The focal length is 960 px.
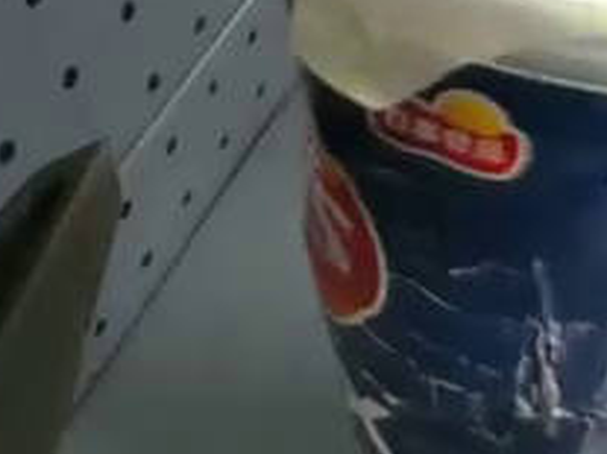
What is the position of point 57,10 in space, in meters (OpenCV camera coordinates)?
(-0.058, -0.051, 0.238)

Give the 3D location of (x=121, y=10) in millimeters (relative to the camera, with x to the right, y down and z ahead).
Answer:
(-47, -57, 261)

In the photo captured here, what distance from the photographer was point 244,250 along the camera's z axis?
0.31m

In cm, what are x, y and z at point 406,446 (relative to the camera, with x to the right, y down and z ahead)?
(1.4, 2.9, 12.6)

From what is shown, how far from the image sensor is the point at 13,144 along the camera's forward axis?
237 millimetres

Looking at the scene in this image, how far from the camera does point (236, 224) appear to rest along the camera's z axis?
31.3 cm

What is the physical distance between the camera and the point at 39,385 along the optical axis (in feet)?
0.34

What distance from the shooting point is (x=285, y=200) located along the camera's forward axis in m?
0.32

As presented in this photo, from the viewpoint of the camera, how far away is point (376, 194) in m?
0.09

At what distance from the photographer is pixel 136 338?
29.0 centimetres

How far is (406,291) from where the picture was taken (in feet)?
0.32

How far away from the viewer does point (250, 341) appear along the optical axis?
285 millimetres
